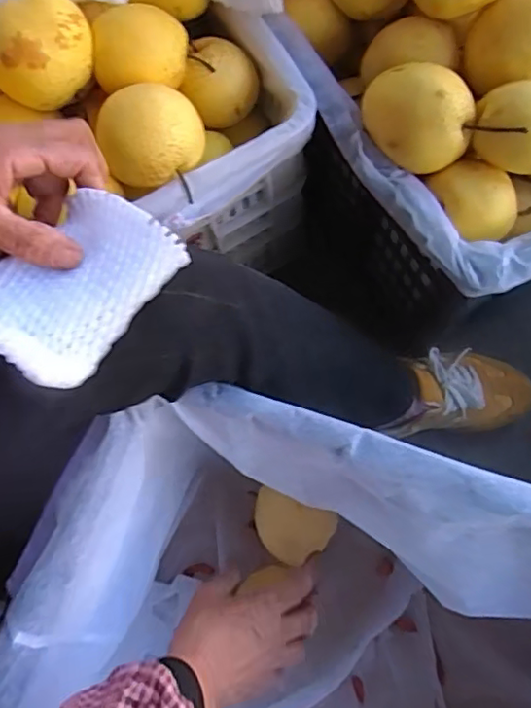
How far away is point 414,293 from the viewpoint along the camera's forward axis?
1.996 feet

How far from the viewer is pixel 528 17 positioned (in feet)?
1.443

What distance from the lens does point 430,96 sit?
16.96 inches

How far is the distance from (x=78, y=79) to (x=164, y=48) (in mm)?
76

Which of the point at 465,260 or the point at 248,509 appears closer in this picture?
the point at 465,260

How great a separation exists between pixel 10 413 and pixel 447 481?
31.3cm

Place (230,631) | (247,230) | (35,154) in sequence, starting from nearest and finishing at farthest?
(35,154), (230,631), (247,230)

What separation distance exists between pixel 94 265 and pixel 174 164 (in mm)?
172

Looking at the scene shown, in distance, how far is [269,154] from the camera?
481 millimetres

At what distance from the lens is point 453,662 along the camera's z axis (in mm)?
641

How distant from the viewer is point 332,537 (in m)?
0.630

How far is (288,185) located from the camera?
581 mm

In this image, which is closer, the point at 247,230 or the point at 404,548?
the point at 404,548

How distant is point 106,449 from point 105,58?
30.8cm

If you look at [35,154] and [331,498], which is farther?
[331,498]

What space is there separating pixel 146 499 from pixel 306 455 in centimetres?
14.6

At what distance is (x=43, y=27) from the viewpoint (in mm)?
412

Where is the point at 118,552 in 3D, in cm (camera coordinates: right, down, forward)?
(-11.1, 14.4, 47.7)

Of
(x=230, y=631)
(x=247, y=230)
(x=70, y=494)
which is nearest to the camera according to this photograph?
(x=70, y=494)

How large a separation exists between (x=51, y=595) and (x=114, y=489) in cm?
7.2

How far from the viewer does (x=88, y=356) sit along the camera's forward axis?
31.4 cm

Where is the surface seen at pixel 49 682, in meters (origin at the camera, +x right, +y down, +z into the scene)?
(-0.146, 0.216, 0.446)

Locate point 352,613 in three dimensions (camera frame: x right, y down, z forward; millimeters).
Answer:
(88, 249, 631)
